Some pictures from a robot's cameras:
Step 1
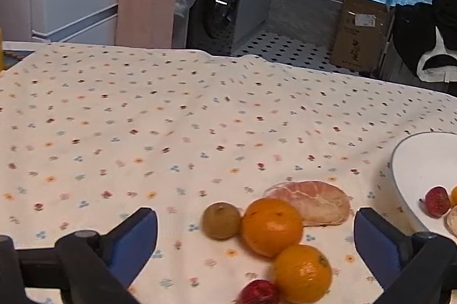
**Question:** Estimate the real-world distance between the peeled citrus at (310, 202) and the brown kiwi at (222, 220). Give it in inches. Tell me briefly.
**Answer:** I'd say 3.0 inches.

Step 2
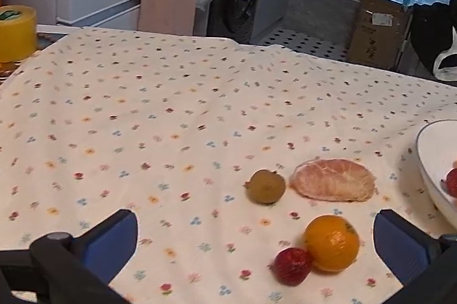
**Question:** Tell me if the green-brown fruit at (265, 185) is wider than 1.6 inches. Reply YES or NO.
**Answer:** NO.

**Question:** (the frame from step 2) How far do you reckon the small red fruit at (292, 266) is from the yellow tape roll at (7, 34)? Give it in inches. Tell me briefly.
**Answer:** roughly 16.1 inches

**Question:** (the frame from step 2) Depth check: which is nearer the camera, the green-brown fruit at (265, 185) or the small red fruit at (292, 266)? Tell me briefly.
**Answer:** That's the small red fruit.

